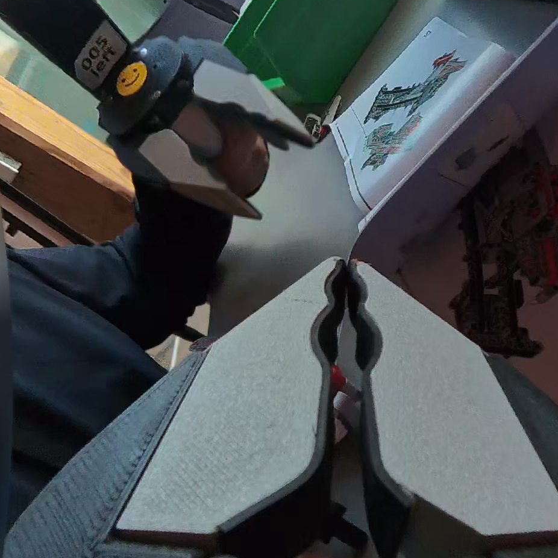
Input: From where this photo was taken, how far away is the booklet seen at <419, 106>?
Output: Approximately 33.1 cm.
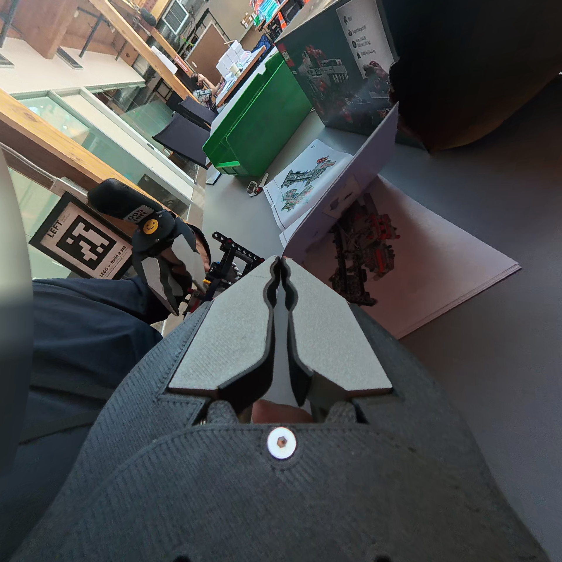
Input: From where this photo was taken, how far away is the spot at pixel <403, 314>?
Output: Approximately 17.5 cm.
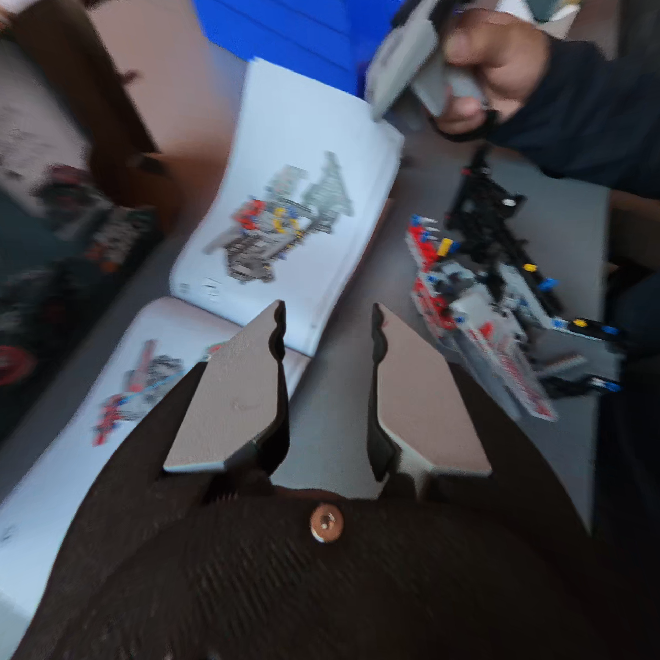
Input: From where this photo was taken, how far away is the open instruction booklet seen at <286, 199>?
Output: Approximately 21.9 cm.
